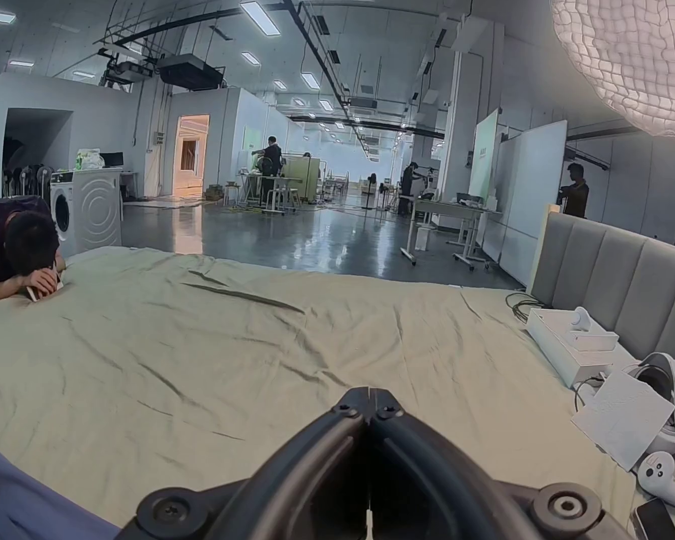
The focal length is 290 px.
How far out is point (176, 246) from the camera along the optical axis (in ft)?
10.130

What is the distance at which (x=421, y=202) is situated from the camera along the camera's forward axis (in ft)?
9.761

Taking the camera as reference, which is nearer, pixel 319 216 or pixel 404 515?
pixel 404 515

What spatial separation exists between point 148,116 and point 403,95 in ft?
21.841

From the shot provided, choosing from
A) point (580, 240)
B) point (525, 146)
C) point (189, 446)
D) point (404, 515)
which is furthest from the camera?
point (525, 146)

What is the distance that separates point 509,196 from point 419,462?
3913mm

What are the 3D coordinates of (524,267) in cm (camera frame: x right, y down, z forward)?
(197.4, -2.3, 262.4)

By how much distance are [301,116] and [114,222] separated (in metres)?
5.758

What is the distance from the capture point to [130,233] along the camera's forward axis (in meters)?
3.393

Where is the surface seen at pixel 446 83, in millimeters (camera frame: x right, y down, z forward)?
(2567, -4583, 5725)

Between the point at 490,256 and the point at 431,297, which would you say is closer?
the point at 431,297

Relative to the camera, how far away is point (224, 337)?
22.50 inches

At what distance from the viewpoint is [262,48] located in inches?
223.71

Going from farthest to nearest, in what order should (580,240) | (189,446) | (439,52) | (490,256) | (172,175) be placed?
1. (172,175)
2. (439,52)
3. (490,256)
4. (580,240)
5. (189,446)

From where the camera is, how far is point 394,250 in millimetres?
3701

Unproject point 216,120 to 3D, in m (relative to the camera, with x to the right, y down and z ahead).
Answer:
(-3.158, -3.757, 6.295)

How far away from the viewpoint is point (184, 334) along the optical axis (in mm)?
559

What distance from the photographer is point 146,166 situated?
5.995m

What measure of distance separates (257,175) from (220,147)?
1.582m

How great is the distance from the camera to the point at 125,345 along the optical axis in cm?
47.5

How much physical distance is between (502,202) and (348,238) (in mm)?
2232

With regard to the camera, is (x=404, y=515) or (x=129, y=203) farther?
(x=129, y=203)

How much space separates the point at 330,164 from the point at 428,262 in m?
4.685
